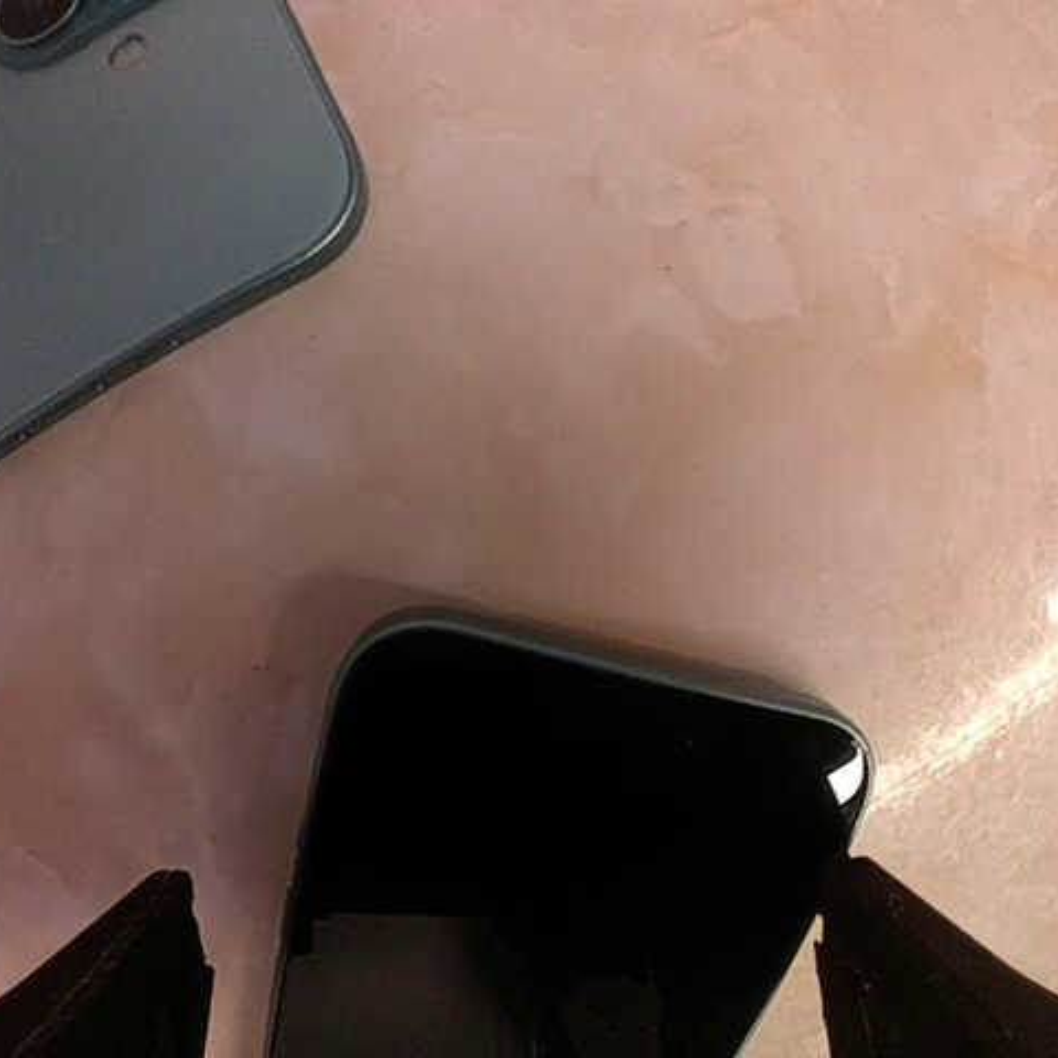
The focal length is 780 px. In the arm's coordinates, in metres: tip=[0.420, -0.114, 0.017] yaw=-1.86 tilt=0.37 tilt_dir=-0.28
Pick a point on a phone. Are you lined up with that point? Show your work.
Phone: at (73, 181)
Going straight down, the gripper lands at: (509, 897)
Offset right in the picture ~ -0.055 m
Offset up in the picture ~ 0.098 m
Picture right, in the arm's axes = (cos(yaw), sin(yaw)) = (cos(-1.86), sin(-1.86)) = (-0.285, -0.958)
Picture up, in the arm's axes = (-sin(yaw), cos(yaw)) = (0.958, -0.285)
Move = offset right * picture right + offset up * picture up = -0.055 * (-0.285, -0.958) + 0.098 * (0.958, -0.285) = (0.110, 0.025) m
Target = tip + move = (0.420, -0.114) + (0.110, 0.025) = (0.530, -0.089) m
Length of the move = sqrt(0.110**2 + 0.025**2) = 0.113 m
Lined up (within 0.02 m)? 0.113 >= 0.02, so no
